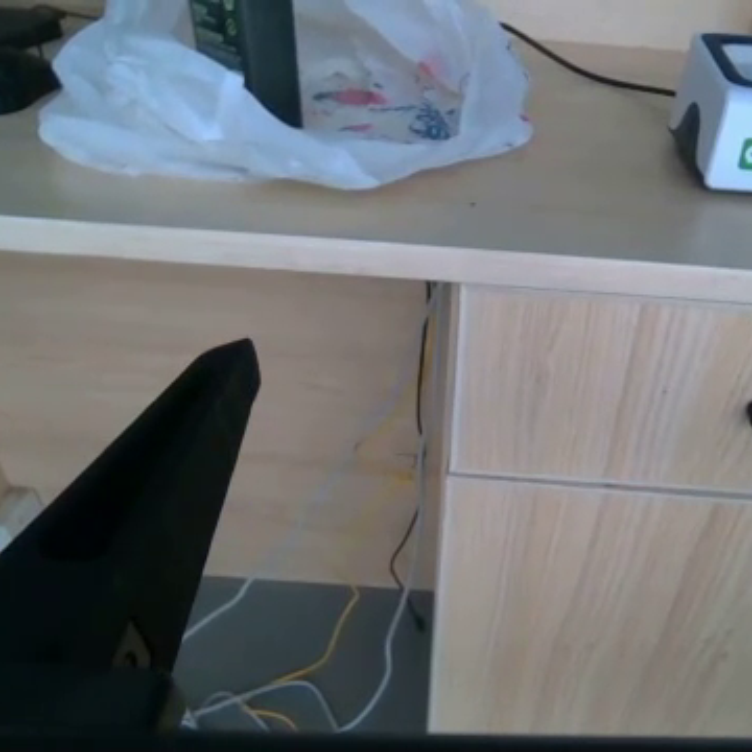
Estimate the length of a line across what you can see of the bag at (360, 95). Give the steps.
Actual span ≈ 28.4 cm
Endpoints: (59, 95), (525, 95)
Span in pixels = 525 − 59 = 466 px
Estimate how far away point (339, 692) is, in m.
1.079
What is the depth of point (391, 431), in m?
0.985
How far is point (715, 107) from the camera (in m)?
0.384
